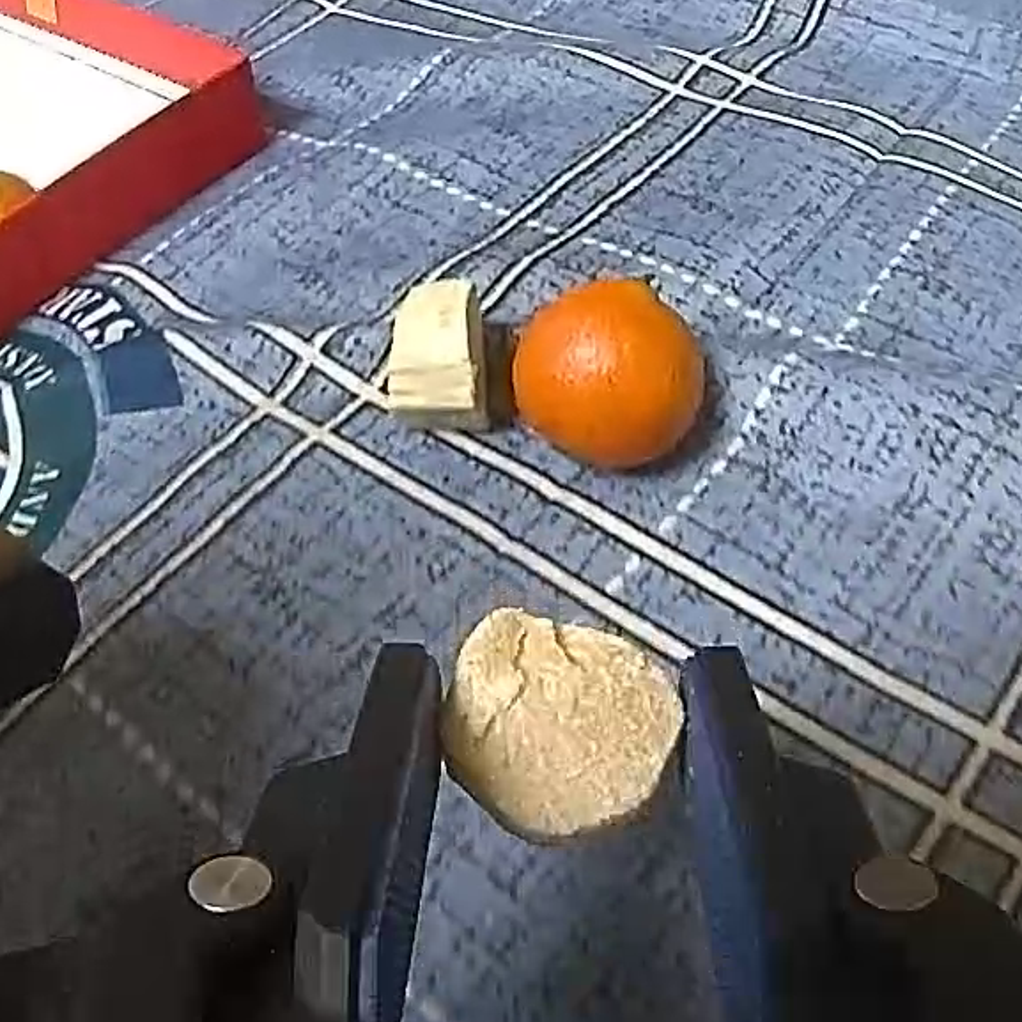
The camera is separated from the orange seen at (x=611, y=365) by 19 cm.
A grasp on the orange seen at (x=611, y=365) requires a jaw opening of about 3 cm.
